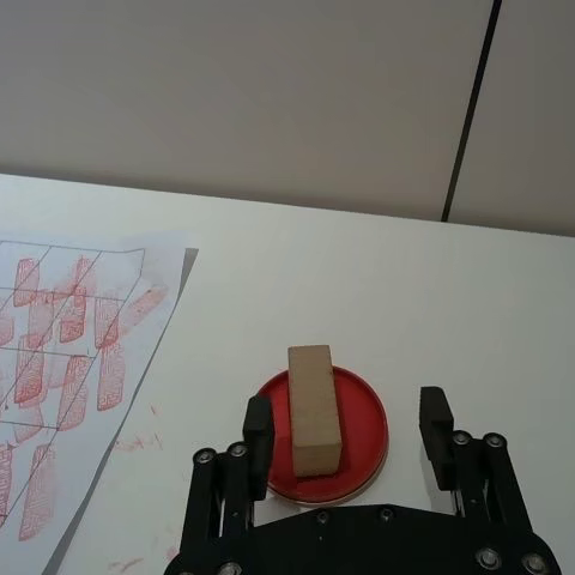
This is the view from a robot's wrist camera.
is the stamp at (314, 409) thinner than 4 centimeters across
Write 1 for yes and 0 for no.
1
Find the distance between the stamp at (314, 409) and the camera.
Around 7.8 inches
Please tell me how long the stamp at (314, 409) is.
Around 2.3 inches
